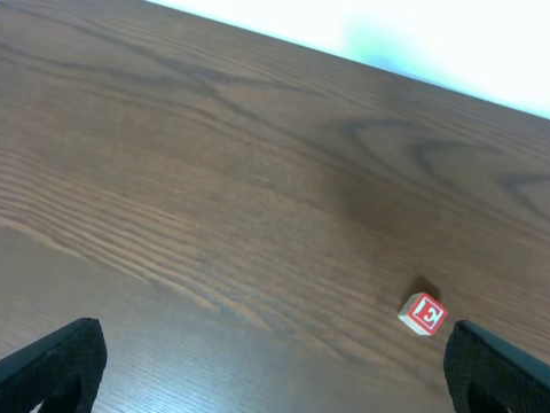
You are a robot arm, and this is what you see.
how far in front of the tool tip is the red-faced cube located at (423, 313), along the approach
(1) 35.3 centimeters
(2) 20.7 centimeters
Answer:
2
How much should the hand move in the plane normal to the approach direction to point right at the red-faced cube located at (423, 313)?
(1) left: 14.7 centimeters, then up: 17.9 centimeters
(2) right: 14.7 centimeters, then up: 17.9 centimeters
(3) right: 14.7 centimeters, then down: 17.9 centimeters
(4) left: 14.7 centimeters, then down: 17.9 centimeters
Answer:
3
